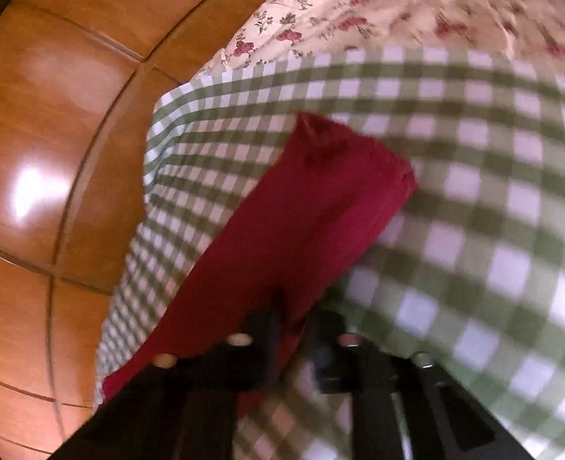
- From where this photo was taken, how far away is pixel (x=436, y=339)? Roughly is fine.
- Somewhere near 3 in.
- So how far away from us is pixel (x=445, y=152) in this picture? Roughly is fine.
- It's 4 in away.
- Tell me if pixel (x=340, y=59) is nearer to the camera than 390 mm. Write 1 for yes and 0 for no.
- 1
